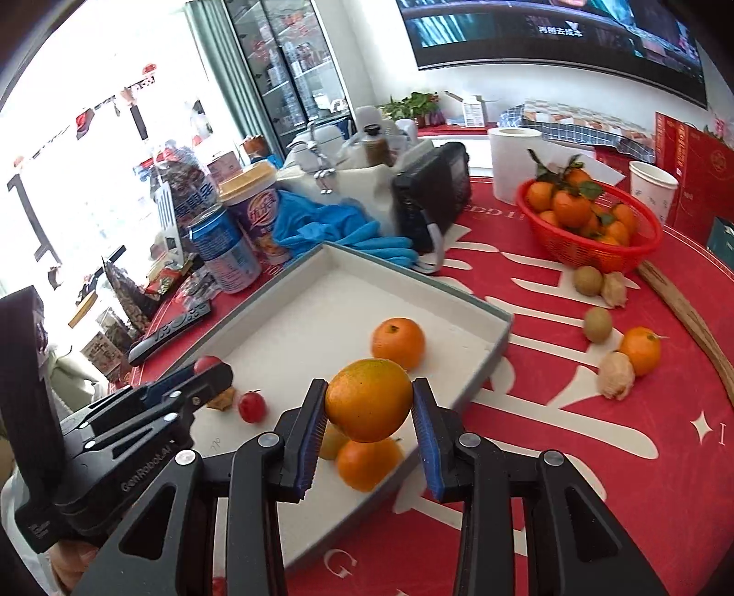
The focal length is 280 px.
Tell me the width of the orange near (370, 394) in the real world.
About 0.032 meters.
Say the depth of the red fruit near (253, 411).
About 0.183 meters.
